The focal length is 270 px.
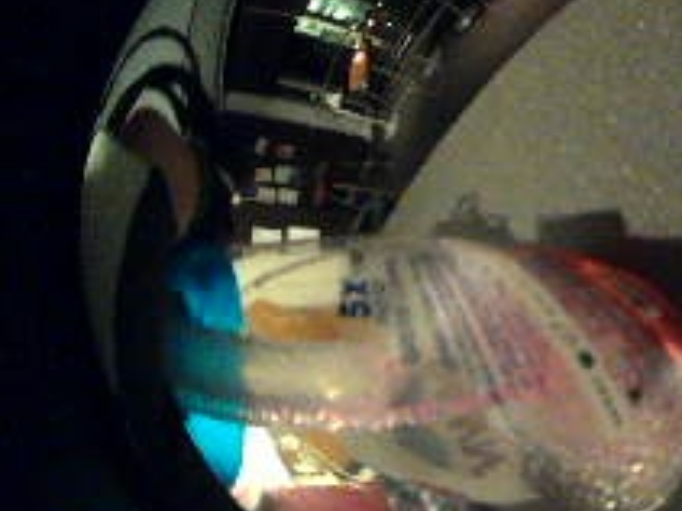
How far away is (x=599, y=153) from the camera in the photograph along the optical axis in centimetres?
9.0

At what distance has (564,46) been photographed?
103 millimetres

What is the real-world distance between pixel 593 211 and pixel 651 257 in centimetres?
4.7

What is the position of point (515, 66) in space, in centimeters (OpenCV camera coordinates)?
(13.0, -16.9, 15.4)

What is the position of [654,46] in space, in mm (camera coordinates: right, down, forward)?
(156, -127, 36)

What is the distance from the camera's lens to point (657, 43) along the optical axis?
0.03 metres

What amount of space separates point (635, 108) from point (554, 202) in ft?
0.28

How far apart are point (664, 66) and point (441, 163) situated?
23.9cm

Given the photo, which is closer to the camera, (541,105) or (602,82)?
(602,82)

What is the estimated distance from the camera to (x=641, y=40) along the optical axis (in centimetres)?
4.3

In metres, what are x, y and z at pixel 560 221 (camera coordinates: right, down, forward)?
(0.132, -0.019, 0.122)

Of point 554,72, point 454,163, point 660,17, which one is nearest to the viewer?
point 660,17

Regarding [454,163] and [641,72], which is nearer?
[641,72]

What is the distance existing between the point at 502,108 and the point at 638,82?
0.403ft

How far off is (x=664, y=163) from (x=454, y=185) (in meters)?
0.20

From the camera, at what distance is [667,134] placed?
4.5cm

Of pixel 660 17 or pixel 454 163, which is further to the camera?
pixel 454 163

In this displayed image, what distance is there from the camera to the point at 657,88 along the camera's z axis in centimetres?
4.4

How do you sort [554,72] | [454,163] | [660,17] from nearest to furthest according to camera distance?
[660,17] → [554,72] → [454,163]

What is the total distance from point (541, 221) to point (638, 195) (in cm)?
7.1

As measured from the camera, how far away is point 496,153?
0.18m

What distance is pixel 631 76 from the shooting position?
0.190 ft

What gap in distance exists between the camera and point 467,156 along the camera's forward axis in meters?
0.22
